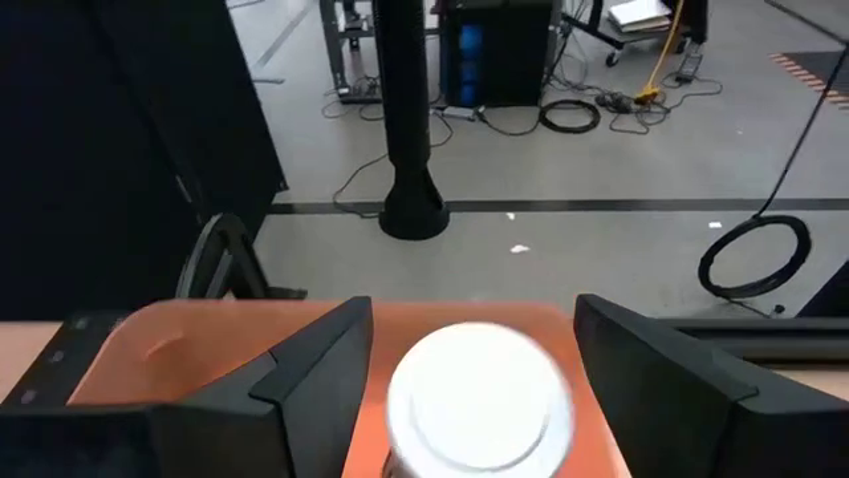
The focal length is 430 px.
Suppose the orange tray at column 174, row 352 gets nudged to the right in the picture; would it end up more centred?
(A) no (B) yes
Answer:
B
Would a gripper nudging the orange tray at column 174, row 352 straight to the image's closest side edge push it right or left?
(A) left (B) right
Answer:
A
